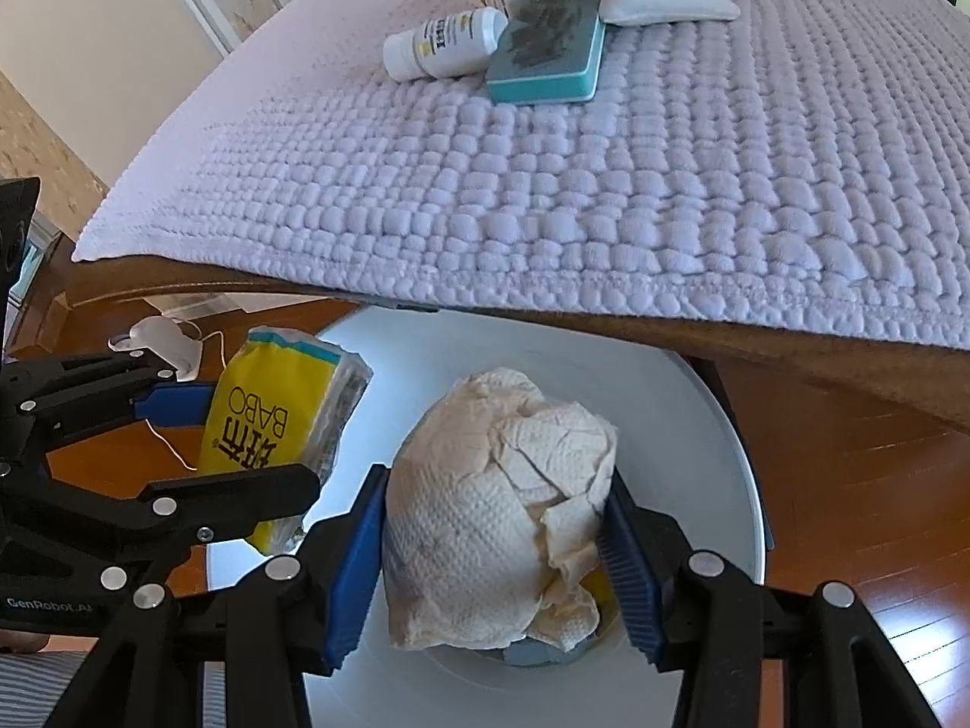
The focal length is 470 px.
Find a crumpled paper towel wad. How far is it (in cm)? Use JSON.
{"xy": [496, 523], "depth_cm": 9.7}
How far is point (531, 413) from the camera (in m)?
0.109
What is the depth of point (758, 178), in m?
0.134
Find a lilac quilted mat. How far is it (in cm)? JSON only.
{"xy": [595, 195], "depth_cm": 14.9}
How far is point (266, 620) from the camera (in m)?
0.061
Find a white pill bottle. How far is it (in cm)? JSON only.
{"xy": [442, 43], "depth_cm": 18.0}
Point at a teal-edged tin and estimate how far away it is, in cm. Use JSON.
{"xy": [549, 46], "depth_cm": 16.9}
